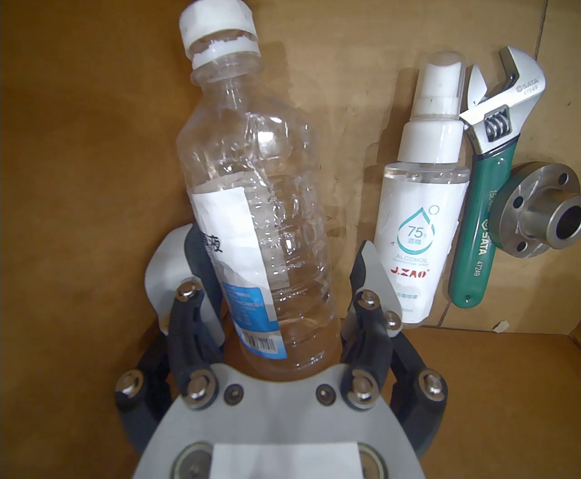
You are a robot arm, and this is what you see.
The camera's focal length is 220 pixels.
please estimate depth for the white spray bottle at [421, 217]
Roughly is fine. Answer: Roughly 0.12 m.
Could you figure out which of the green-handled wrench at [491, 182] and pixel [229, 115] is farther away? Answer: The green-handled wrench at [491, 182].
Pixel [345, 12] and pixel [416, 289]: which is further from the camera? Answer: Pixel [416, 289].
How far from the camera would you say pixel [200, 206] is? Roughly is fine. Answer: Roughly 0.09 m.
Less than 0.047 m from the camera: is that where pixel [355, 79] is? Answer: No.
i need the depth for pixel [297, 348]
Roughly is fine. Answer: Roughly 0.11 m.
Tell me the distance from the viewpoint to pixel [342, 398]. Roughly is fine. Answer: Roughly 0.06 m.
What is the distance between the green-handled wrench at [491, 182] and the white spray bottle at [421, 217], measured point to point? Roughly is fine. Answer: Roughly 0.05 m.
